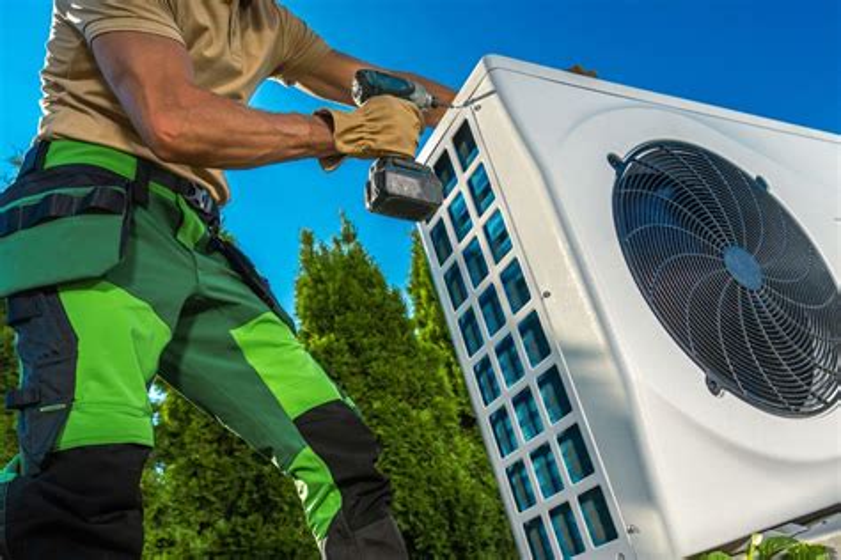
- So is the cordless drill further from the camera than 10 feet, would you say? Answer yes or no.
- no
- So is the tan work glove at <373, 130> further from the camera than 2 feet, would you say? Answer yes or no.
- yes
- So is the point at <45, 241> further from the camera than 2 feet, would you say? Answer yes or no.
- yes
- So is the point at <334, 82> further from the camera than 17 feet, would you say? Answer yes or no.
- no
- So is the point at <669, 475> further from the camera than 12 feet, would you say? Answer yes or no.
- no
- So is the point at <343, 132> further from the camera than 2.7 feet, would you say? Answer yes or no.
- yes
